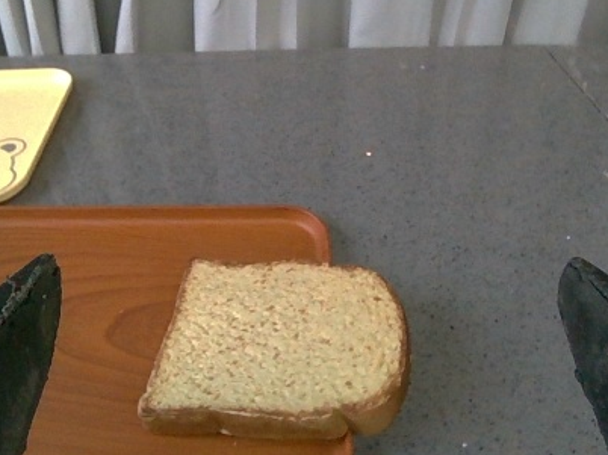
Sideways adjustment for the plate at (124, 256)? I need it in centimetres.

10.7 left

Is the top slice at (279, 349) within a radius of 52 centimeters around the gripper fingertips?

Yep.

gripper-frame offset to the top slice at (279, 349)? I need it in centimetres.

0.2 right, 20.5 down, 16.0 forward

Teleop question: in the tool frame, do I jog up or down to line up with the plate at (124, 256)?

down

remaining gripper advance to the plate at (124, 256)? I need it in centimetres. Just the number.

26.0

